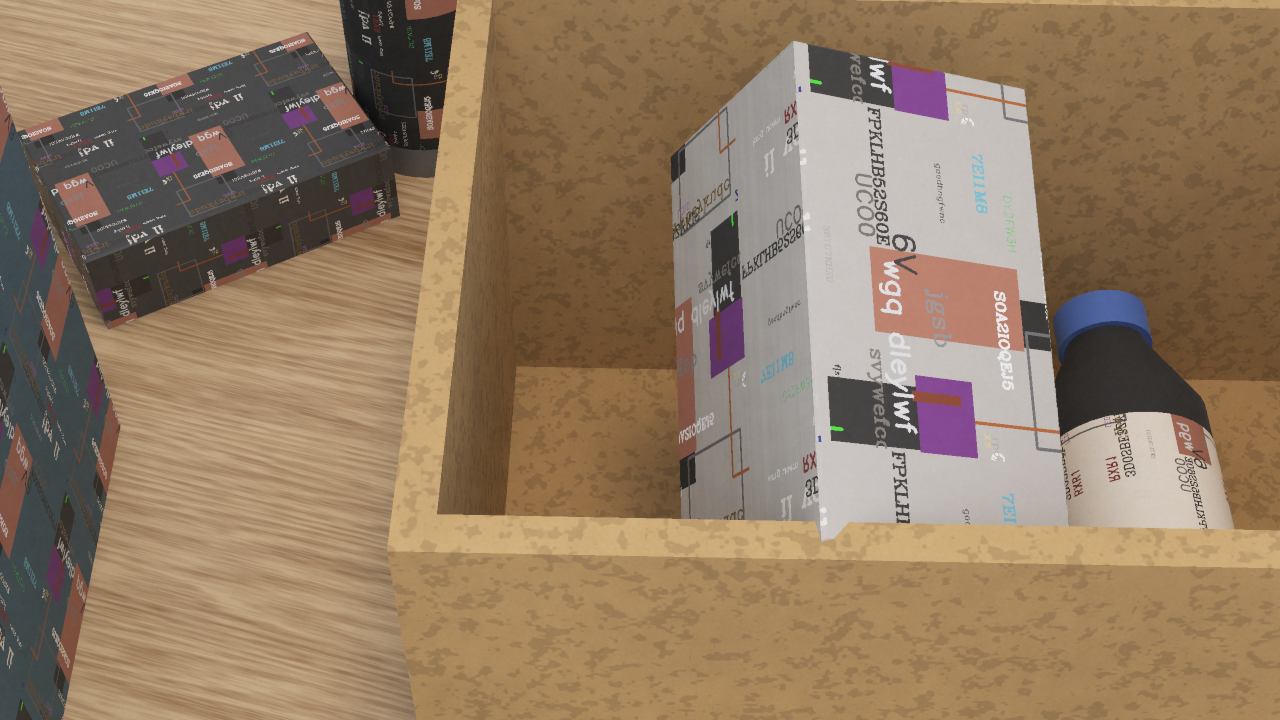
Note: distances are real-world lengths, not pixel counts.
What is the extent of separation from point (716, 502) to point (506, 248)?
0.169m

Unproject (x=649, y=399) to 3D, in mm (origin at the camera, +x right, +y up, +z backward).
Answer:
(3, -14, -611)

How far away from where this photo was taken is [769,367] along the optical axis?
404mm

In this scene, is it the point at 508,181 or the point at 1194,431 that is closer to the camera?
the point at 1194,431

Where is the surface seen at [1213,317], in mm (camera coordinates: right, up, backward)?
(198, 15, -595)

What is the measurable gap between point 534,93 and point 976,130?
151 millimetres

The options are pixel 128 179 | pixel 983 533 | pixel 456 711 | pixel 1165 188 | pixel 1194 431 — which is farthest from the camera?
pixel 128 179

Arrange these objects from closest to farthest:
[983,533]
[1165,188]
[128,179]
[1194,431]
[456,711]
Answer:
[983,533] < [456,711] < [1194,431] < [1165,188] < [128,179]

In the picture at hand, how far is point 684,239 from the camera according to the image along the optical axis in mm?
457

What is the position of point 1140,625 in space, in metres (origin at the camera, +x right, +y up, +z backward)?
(0.113, -0.060, -0.389)

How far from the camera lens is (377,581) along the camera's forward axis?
22.23 inches

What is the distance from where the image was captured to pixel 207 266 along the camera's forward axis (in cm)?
63.6

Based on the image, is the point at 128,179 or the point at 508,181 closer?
the point at 508,181

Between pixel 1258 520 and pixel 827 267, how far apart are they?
26.1cm

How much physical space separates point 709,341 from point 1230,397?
26.5 cm

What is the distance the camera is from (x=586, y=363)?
0.618m

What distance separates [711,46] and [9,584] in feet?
0.827

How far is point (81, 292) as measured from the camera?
0.644m

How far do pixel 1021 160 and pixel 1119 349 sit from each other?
12.8 centimetres

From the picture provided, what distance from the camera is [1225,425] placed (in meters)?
0.608

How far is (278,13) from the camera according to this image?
75.0cm

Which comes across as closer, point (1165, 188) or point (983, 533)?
point (983, 533)

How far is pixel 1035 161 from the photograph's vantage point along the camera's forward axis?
54.0 centimetres
